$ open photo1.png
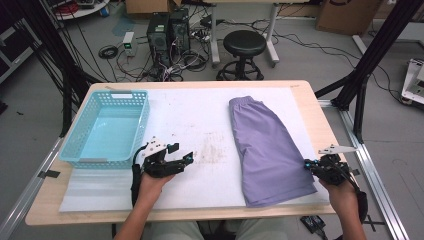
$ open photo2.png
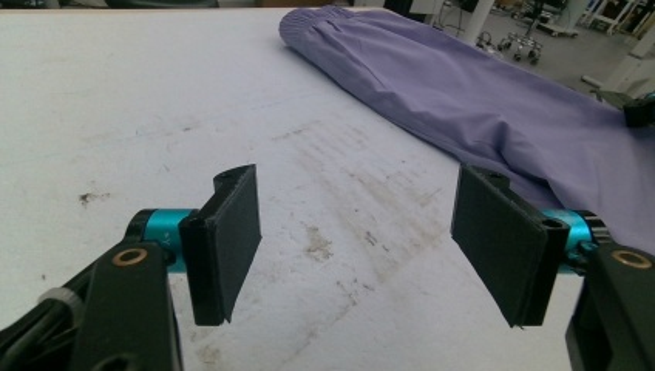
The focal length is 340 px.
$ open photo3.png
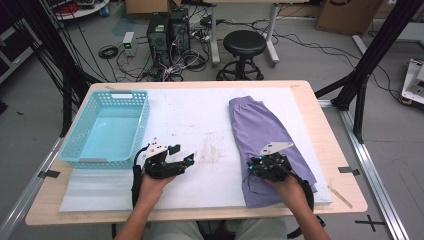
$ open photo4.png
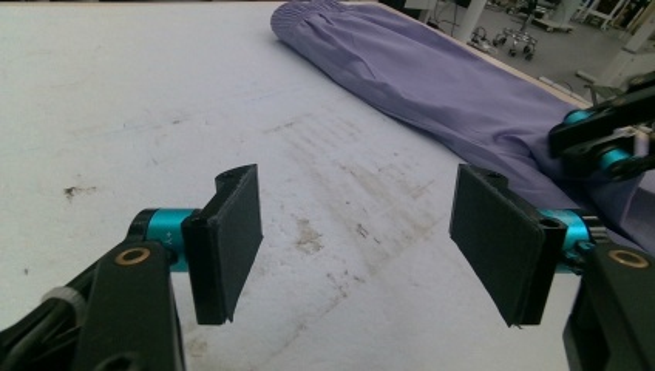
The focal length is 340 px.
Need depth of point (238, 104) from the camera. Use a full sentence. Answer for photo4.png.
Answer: As far as I can tell, point (238, 104) is 24.7 cm from the camera.
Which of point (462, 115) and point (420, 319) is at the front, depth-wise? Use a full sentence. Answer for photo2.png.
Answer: Between point (462, 115) and point (420, 319), the lens is nearest to point (420, 319).
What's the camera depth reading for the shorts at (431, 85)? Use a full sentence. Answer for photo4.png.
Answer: From where the picture was taken, the shorts at (431, 85) are about 32.0 cm away.
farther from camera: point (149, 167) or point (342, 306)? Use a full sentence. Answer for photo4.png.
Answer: Between point (149, 167) and point (342, 306), the object deeper in the scene is point (149, 167).
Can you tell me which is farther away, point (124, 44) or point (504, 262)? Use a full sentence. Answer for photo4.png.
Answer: From the camera's viewpoint, the farther of point (124, 44) and point (504, 262) is point (124, 44).
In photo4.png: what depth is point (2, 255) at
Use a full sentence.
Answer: In camera coordinates, point (2, 255) has a depth of 13.2 cm.
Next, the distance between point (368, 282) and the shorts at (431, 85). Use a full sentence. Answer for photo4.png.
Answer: The direct distance between point (368, 282) and the shorts at (431, 85) works out to 22.8 cm.
